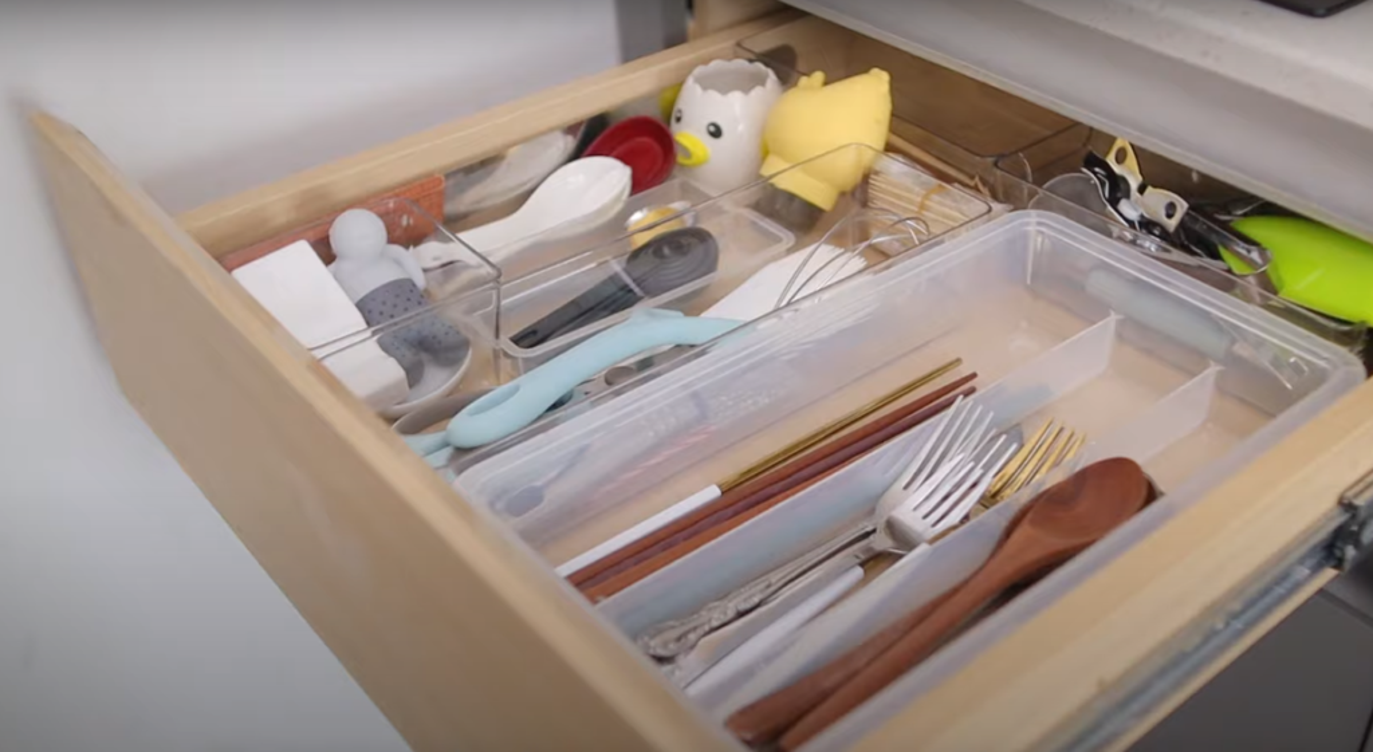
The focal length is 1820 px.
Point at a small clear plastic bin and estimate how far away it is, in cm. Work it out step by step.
Position in the image: (876, 342)
Edges: (519, 534), (1350, 355)
Apparent span = sqrt((1350 - 519)^2 + (534 - 355)^2) = 850 px
Real span: about 36.0 cm
Distance = focal length * real span / apparent span = 1820 * 36.0 / 850 = 77.1 cm
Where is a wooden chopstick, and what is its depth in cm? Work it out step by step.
Position in the image: (730, 502)
Edges: (570, 583), (974, 374)
Apparent span = sqrt((974 - 570)^2 + (583 - 374)^2) = 455 px
Real span: about 17.6 cm
Distance = focal length * real span / apparent span = 1820 * 17.6 / 455 = 70.4 cm
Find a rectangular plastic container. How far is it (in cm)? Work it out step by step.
Position in the image: (740, 247)
Edges: (502, 304), (983, 197)
Apparent span = sqrt((983 - 502)^2 + (304 - 197)^2) = 493 px
Real span: about 23.6 cm
Distance = focal length * real span / apparent span = 1820 * 23.6 / 493 = 87.1 cm
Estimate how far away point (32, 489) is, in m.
0.921
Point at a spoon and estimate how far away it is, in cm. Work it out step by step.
Position in the image: (547, 212)
Edges: (423, 267), (632, 173)
Apparent span = sqrt((632 - 423)^2 + (267 - 173)^2) = 229 px
Real span: about 11.2 cm
Distance = focal length * real span / apparent span = 1820 * 11.2 / 229 = 89.0 cm
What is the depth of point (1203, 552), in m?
0.632
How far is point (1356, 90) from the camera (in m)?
0.701
